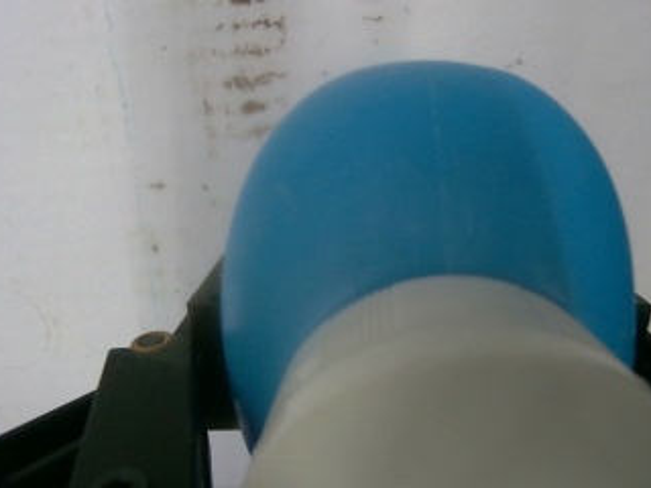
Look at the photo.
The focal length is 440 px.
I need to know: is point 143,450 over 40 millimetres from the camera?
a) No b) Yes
b) Yes
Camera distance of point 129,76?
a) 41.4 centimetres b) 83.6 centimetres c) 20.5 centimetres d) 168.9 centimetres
c) 20.5 centimetres
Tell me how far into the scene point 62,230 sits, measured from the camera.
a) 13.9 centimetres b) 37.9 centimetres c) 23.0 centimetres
c) 23.0 centimetres
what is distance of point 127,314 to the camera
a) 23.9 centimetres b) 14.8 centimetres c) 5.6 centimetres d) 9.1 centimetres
a) 23.9 centimetres
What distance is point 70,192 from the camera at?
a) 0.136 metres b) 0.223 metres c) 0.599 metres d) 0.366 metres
b) 0.223 metres
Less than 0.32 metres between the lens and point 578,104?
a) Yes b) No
a) Yes
